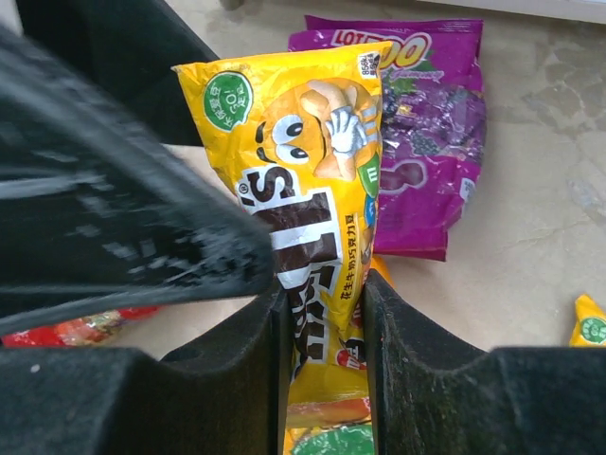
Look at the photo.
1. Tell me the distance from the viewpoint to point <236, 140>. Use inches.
approx. 4.5 inches
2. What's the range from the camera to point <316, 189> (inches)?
approx. 4.5 inches
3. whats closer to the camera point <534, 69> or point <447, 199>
point <447, 199>
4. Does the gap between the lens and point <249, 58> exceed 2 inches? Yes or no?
yes
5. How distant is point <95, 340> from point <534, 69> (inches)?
approx. 14.9 inches
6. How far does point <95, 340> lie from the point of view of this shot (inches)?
approx. 12.2 inches
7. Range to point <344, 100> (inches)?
approx. 4.7 inches
